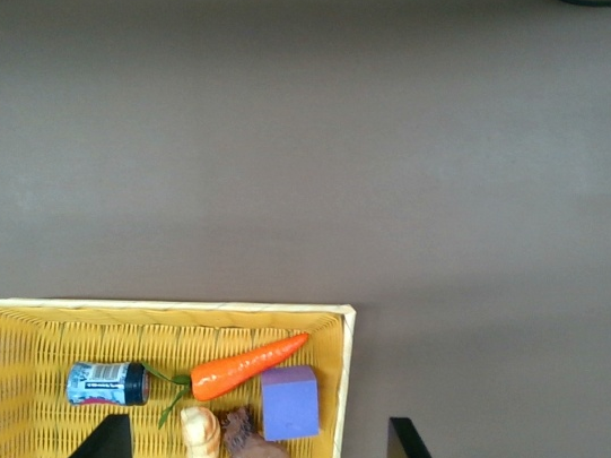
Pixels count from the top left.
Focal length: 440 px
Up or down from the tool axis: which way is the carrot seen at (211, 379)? down
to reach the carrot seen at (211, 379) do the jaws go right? no
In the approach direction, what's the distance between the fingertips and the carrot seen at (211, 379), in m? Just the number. 0.316
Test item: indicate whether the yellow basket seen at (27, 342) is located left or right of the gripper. left
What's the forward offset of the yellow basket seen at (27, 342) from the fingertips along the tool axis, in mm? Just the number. 325
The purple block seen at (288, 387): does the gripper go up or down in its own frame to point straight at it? down
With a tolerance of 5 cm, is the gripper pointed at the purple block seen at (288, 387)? no
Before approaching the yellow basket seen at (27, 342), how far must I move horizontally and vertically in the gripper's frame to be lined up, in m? left 0.287, down 0.062
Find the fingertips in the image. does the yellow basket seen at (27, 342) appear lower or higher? higher
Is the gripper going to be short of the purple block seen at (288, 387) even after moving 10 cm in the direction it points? yes
